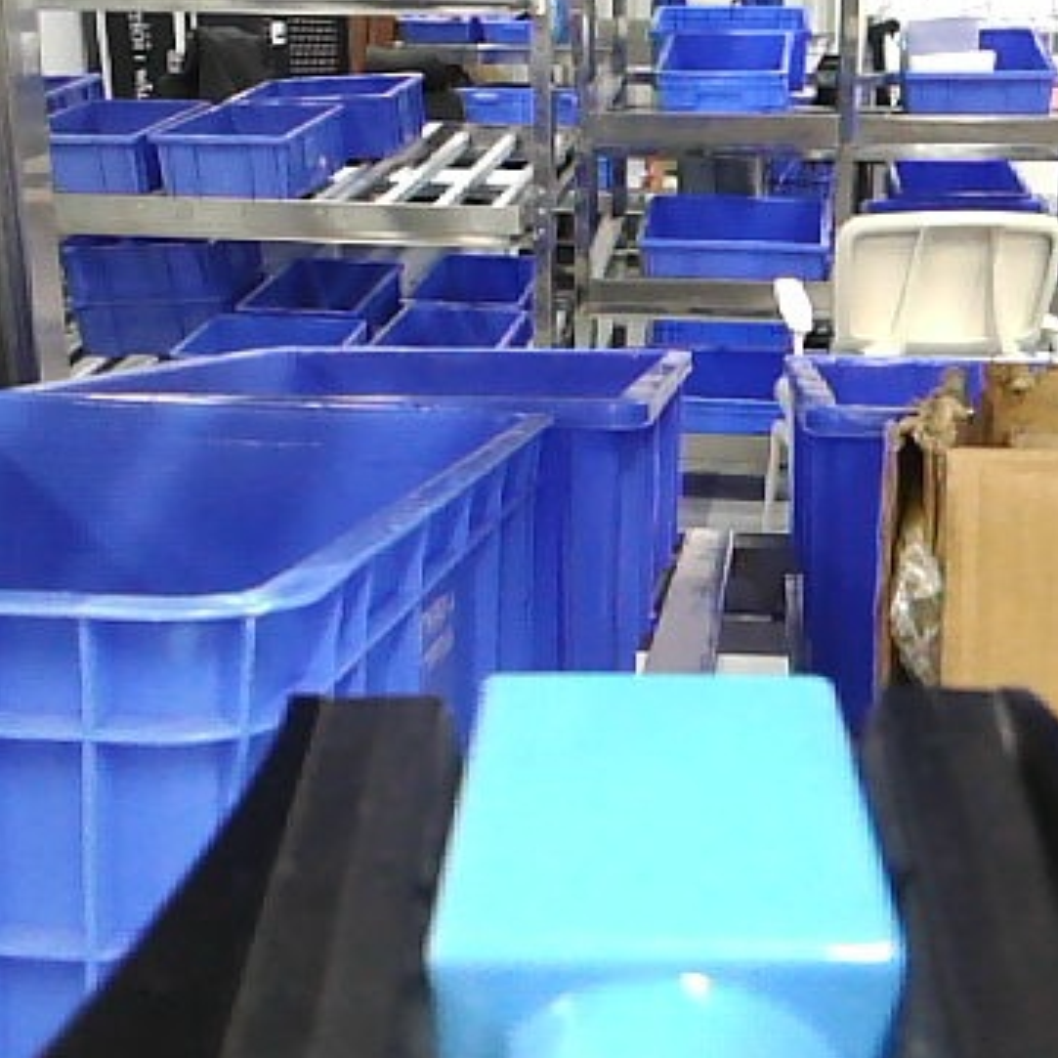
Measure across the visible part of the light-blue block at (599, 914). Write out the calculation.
Real size: about 2.9 cm
Endpoints: (435, 914), (895, 914)
Size in the image = 895 - 435 = 460 px
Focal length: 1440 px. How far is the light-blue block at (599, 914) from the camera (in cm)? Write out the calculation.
Depth = focal length * real size / size in the image = 1440 * 2.9 / 460 = 9.1 cm
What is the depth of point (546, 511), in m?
0.751
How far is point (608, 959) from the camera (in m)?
0.087
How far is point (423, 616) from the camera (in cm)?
47.2
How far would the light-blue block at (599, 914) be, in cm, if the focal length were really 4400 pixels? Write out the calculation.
Depth = focal length * real size / size in the image = 4400 * 2.9 / 460 = 27.7 cm
